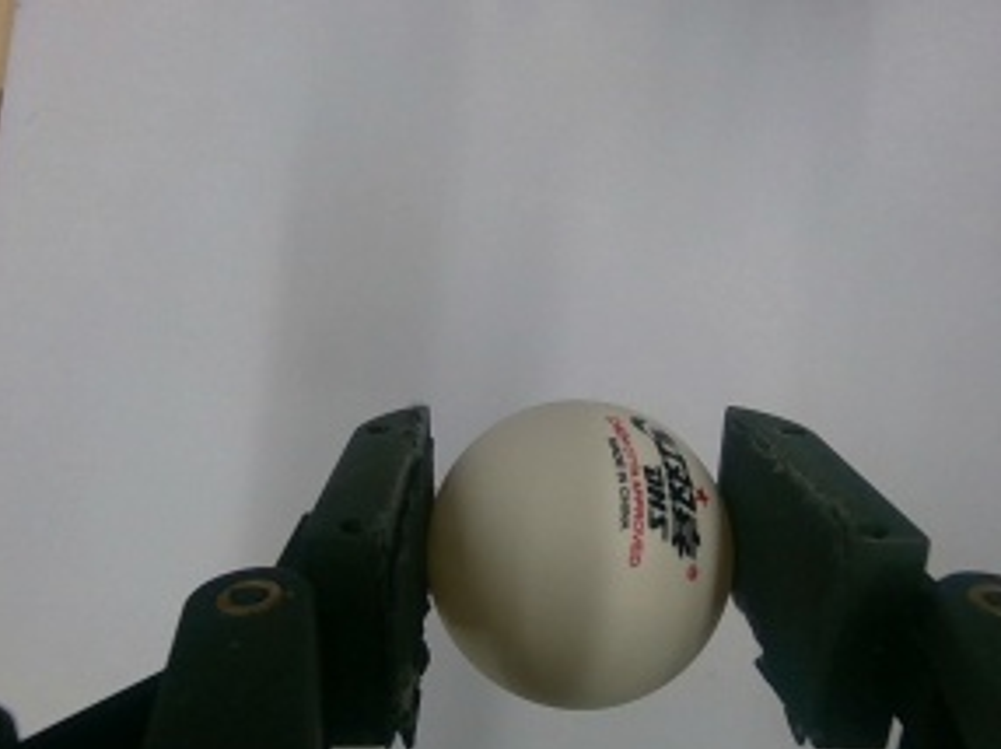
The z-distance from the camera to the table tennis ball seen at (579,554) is 74 mm.
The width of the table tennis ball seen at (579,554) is 33 mm.
